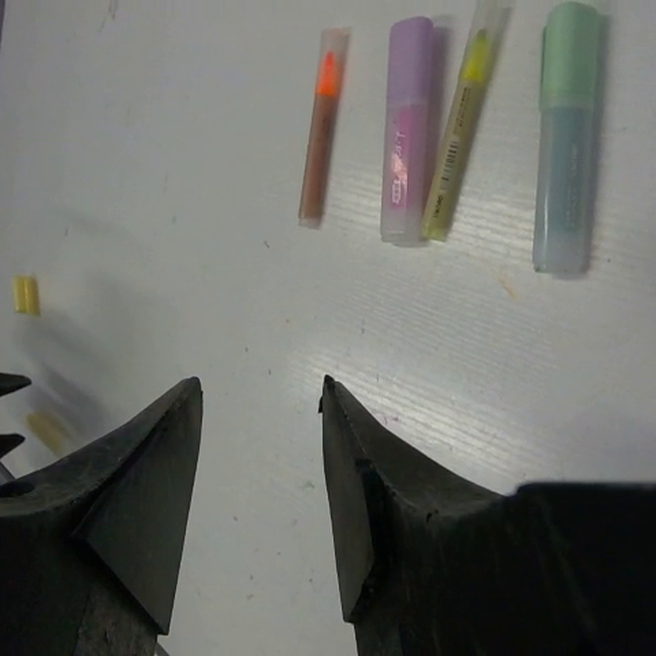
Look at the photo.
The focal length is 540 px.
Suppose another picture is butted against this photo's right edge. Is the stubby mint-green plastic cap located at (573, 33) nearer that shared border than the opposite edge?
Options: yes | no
yes

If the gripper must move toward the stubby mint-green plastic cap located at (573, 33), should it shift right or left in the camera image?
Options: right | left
right

